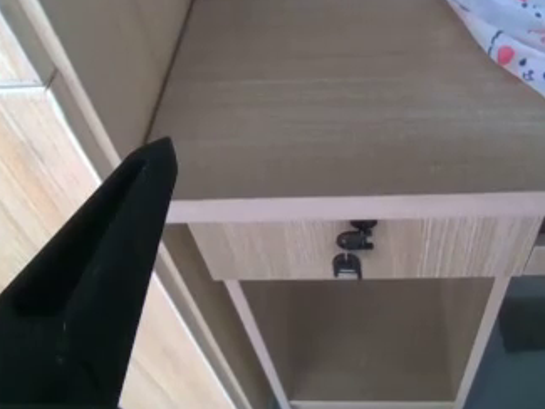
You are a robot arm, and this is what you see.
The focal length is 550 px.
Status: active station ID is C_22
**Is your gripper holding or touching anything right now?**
No, nothing visible

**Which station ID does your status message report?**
The active station ID is C_22.

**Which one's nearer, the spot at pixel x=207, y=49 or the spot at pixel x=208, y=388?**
the spot at pixel x=207, y=49

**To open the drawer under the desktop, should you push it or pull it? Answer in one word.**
Pull

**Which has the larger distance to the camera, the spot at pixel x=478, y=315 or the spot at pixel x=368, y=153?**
the spot at pixel x=478, y=315

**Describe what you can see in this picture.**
A black gripper finger is in front of a wooden desk or cabinet with a drawer that has a black key in its lock, an open compartment below, and a patterned white cloth at the top right.

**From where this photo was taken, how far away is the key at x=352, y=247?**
~45.2 cm

